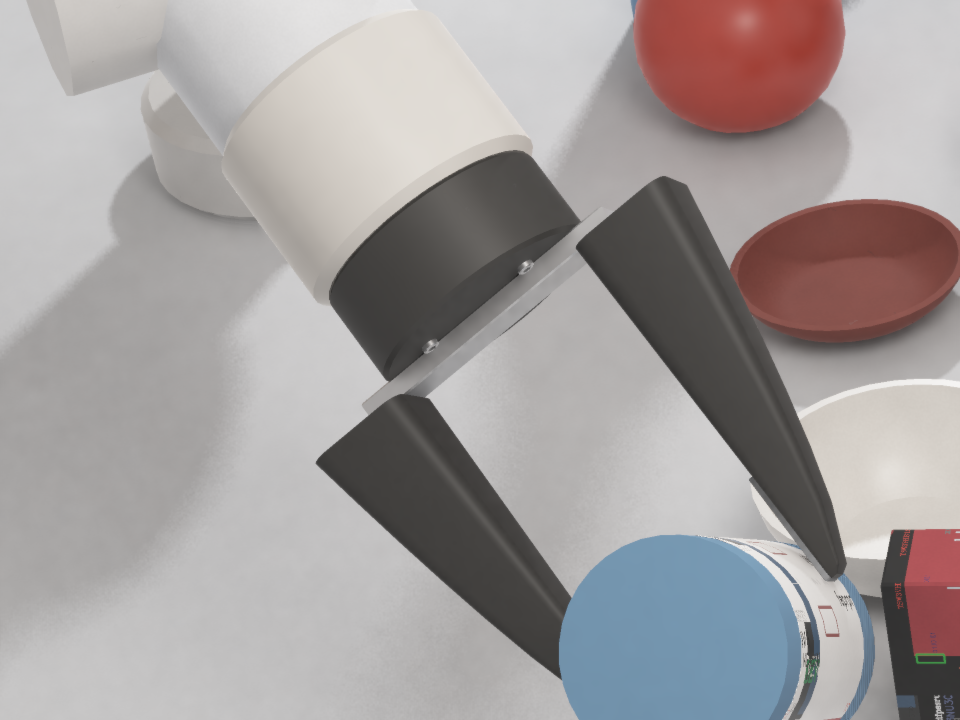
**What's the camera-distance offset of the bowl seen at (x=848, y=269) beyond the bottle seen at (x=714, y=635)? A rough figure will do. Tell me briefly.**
Around 389 millimetres, I think.

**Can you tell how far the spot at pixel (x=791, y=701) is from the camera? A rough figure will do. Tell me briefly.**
938 millimetres, roughly.

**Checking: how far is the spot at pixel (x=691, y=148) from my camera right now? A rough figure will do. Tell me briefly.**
Depth: 1413 millimetres.

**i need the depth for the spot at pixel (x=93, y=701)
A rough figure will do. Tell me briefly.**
About 1195 millimetres.

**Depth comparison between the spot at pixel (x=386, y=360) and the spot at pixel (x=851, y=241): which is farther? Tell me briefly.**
I think the spot at pixel (x=851, y=241).

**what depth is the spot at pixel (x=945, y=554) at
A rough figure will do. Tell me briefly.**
Close to 1069 millimetres.

